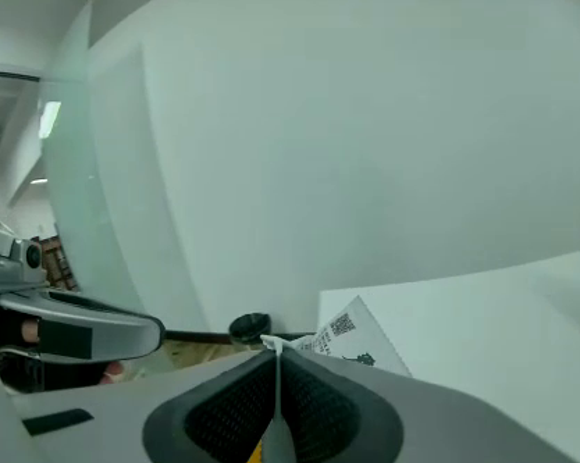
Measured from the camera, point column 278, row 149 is 40 in away.
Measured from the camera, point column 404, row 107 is 34 in away.
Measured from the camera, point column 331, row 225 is 41 in away.
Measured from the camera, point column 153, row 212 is 48 in away.
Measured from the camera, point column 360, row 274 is 42 in away.
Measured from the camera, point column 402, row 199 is 38 in away.
